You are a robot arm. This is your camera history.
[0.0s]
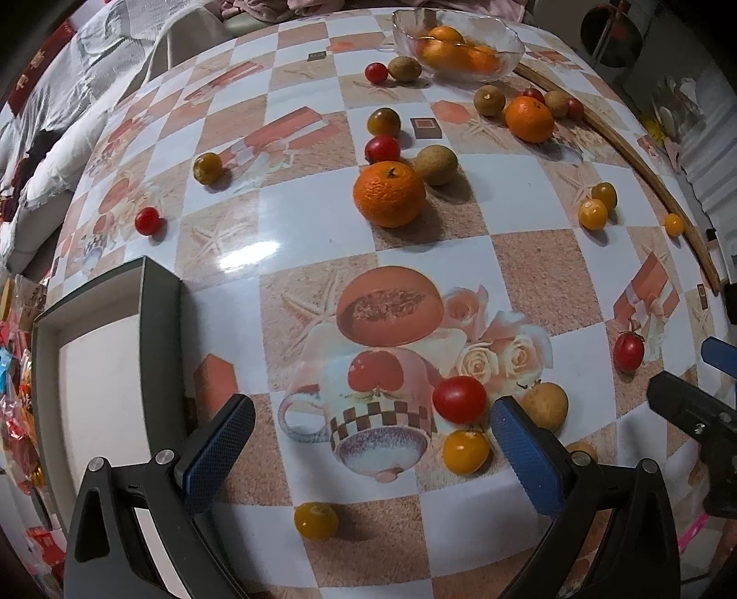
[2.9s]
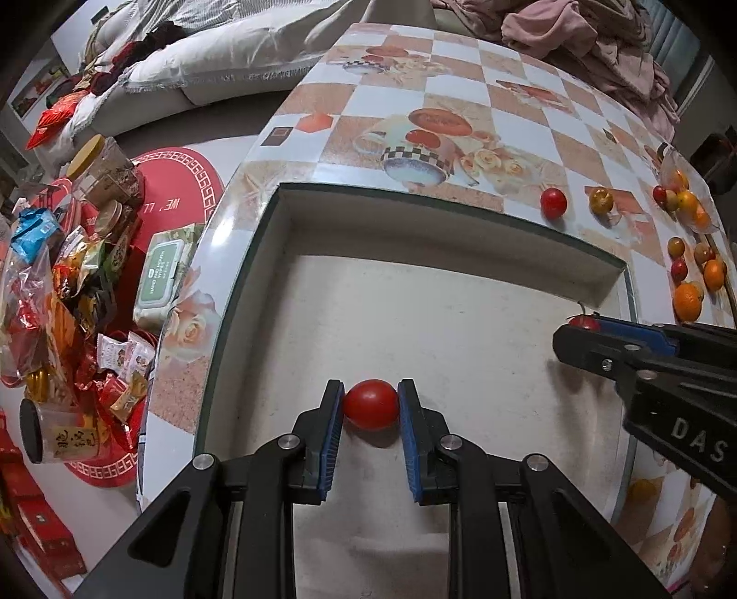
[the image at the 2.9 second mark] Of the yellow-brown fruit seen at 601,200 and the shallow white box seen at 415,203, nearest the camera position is the shallow white box.
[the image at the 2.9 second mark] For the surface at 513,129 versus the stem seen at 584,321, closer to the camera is the stem seen at 584,321.
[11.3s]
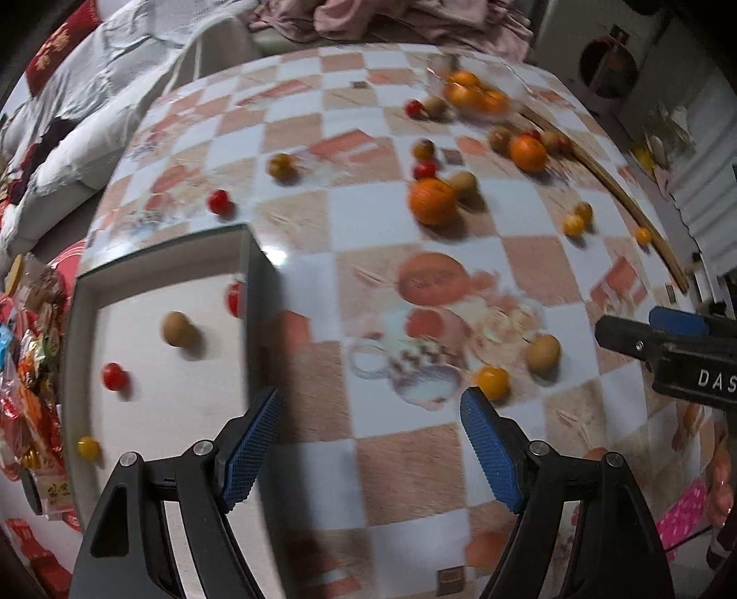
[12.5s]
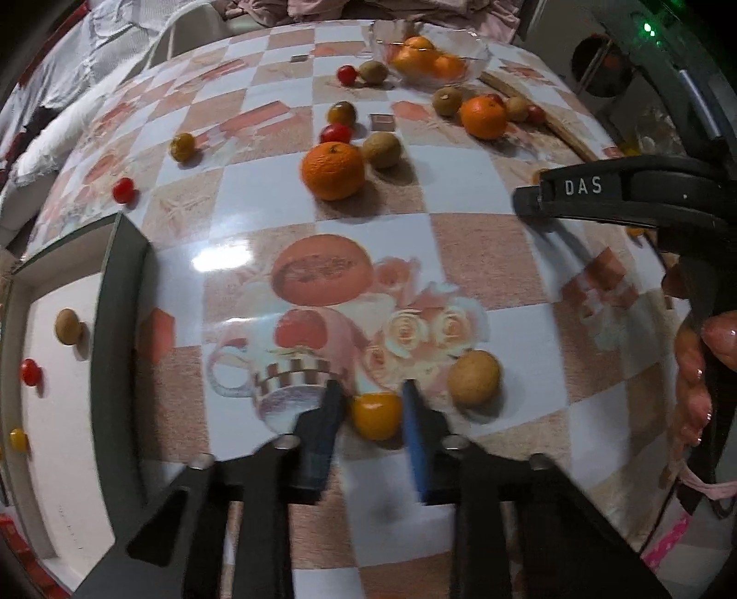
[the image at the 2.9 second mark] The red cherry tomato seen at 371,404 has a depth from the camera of 11 cm.
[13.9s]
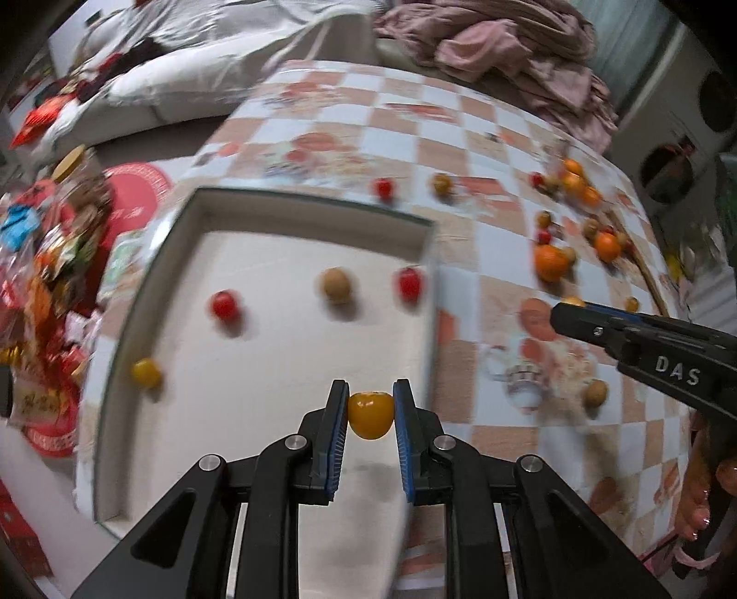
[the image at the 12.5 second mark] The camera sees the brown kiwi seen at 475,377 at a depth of 11 cm.
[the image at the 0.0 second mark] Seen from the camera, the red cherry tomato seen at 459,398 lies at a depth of 11 cm.
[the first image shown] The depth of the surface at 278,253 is 15 cm.
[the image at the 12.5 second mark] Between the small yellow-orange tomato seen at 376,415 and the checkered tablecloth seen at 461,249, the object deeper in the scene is the checkered tablecloth.
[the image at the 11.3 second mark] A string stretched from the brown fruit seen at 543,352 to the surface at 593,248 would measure 14 cm.
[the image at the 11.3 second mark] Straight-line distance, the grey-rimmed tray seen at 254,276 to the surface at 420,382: 12 cm.
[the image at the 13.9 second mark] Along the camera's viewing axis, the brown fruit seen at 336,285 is 19 cm out.
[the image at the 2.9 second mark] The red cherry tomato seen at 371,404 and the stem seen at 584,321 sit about 11 cm from each other.
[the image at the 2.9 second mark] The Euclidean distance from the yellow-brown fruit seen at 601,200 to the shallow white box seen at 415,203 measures 17 cm.
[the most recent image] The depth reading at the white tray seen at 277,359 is 18 cm.
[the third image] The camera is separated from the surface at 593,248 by 21 cm.
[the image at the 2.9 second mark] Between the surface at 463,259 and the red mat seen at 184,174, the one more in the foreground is the surface at 463,259.
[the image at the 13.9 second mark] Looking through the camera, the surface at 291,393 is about 18 cm away.
